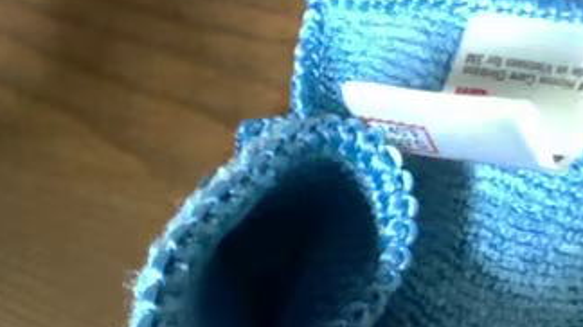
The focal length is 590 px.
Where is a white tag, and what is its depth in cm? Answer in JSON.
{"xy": [515, 115], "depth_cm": 10.3}
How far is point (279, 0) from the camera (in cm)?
16.5
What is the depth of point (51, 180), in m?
0.185
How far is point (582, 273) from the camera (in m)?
0.113
